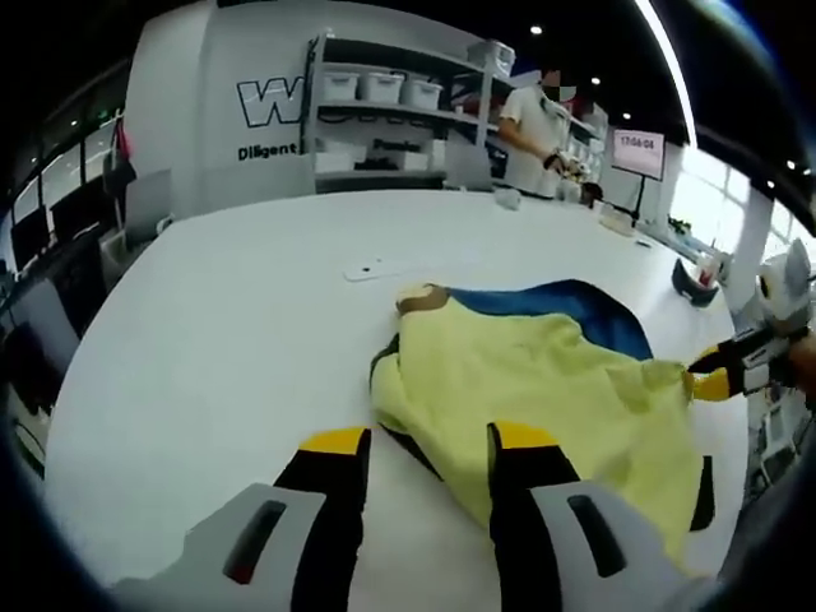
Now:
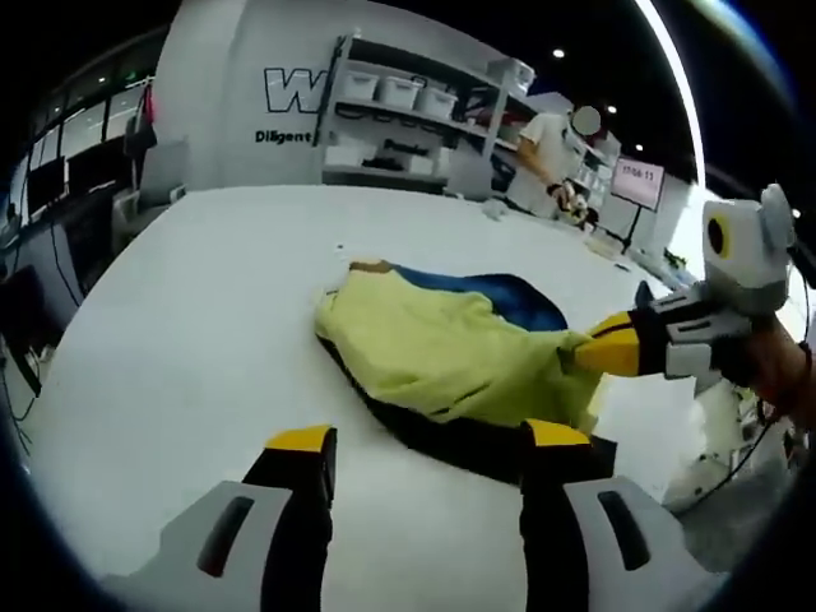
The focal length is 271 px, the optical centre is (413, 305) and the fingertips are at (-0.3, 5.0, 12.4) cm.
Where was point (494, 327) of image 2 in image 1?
[594, 359]
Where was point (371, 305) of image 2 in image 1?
[441, 355]
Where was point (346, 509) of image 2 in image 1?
out of view
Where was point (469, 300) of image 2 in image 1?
[552, 325]
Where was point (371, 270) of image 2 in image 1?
[428, 308]
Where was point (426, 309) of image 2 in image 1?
[502, 345]
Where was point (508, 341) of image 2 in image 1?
[621, 380]
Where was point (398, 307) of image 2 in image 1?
[471, 351]
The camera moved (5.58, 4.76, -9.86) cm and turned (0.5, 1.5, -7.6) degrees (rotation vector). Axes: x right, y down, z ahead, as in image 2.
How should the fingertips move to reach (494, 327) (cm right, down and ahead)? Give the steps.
Match in image 1: (594, 359)
Lens distortion: too large to triangulate
Estimated depth ≈ 31.5 cm
Right of the camera ≈ 9.6 cm
Down from the camera ≈ 2.5 cm
From the fingertips = (right, down, depth) − fingertips = (9.6, 2.5, 31.5) − (-0.3, 5.0, 12.4) = (9.9, -2.5, 19.1) cm
Would the fingertips close on that exact spot? no
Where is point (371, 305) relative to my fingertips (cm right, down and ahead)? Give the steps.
Match in image 1: (441, 355)
Lens distortion: small
With the camera's turn undone = (441, 355) rotated by (-0.5, -1.5, 7.6) degrees = (427, 360)
Disparity in x = 427 − 371 = 56 px
Pixels from centre = 427 − 413 = 14 px
Depth = (focal length × move right − pixels from centre × move ahead) ÷ disparity = (271 × 5.58 − 14 × (-9.86)) ÷ 56 = (1512.18 − (-138.04)) ÷ 56 = 1650.22 ÷ 56 = 29.5 cm
Right of the camera = (x − centre x) × depth ÷ focal length = (371 − 413) × 29.5 ÷ 271 = -4.6 cm
Down from the camera = (y − centre y) × depth ÷ focal length = (305 − 305) × 29.5 ÷ 271 = 0.0 cm
From the fingertips = (right, down, depth) − fingertips = (-4.6, 0.0, 29.5) − (-0.3, 5.0, 12.4) = (-4.3, -5.0, 17.1) cm
Would the fingertips close on that exact spot? no
